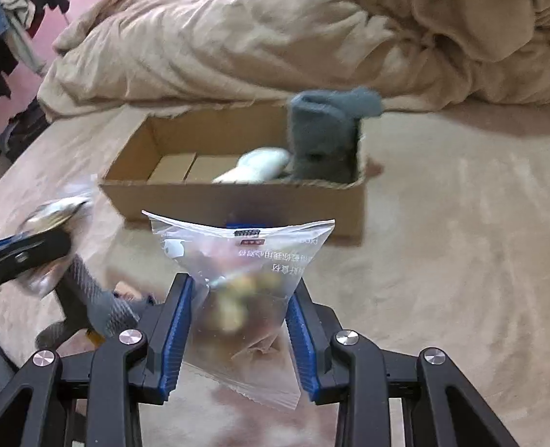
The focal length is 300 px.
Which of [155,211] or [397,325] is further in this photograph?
[155,211]

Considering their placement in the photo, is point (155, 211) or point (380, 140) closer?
point (155, 211)

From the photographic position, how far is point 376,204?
0.936 feet

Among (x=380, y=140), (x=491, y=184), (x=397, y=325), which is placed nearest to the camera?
(x=397, y=325)

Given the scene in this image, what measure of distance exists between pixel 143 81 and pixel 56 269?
1.431ft

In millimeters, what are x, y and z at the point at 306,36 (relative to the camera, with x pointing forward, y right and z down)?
(334, 48, -241)

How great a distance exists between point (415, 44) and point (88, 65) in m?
0.641

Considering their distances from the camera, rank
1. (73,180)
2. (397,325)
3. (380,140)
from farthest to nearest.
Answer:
1. (73,180)
2. (380,140)
3. (397,325)

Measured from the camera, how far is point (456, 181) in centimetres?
28.5

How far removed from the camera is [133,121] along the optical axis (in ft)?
1.590

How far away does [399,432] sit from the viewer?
0.160m

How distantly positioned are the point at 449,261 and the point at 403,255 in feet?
0.147

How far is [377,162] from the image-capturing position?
32.3cm

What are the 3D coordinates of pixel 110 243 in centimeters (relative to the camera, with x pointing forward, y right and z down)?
(29.6, -18.1, 2.5)

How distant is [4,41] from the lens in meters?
0.846

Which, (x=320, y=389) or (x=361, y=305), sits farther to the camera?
(x=361, y=305)

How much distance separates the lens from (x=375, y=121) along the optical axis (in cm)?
37.6

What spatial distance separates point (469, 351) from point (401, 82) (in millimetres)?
352

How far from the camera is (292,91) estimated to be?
40.3 cm

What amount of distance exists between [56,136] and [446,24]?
79.0 cm

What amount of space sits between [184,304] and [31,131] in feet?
5.182

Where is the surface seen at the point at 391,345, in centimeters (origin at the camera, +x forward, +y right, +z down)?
(20.0, 8.9, 9.2)

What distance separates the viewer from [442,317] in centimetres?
20.3
